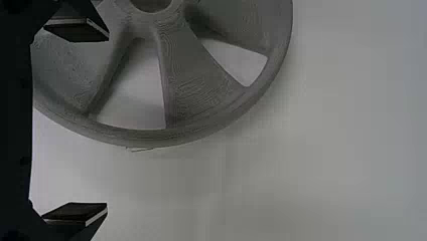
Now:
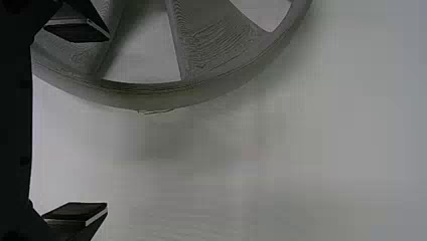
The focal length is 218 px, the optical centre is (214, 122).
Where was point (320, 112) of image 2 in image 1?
[286, 153]
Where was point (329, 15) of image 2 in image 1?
[300, 67]
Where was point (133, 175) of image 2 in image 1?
[121, 202]
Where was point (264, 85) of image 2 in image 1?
[239, 128]
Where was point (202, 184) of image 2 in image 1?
[180, 211]
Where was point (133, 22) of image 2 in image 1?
[128, 68]
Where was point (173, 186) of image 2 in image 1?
[155, 212]
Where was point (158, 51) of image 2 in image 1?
[149, 96]
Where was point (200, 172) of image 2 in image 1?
[179, 201]
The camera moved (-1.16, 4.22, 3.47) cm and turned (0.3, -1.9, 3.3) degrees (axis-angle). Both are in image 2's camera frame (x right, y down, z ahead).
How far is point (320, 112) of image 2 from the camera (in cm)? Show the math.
Match in image 1: (286, 153)
Lens distortion: small
Without the rotation = (286, 153) rotated by (-0.3, 1.9, -3.3) degrees = (296, 150)
Shift in y = 150 - 112 = 38 px
Pixels from centre = 150 - 122 = 28 px
Depth = (focal length × move down - pixels from centre × move ahead) / shift = (218 × 4.22 - 28 × 3.47) / 38 = (919.96 - 97.16) / 38 = 822.8 / 38 = 21.7 cm
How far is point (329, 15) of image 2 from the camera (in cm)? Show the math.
Match in image 1: (300, 67)
Lens distortion: small
Without the rotation = (300, 67) rotated by (-0.3, 1.9, -3.3) degrees = (305, 62)
Shift in y = 62 - 15 = 47 px
Pixels from centre = 62 - 122 = -60 px
Depth = (focal length × move down - pixels from centre × move ahead) / shift = (218 × 4.22 - (-60) × 3.47) / 47 = (919.96 - (-208.2)) / 47 = 1128.16 / 47 = 24.0 cm
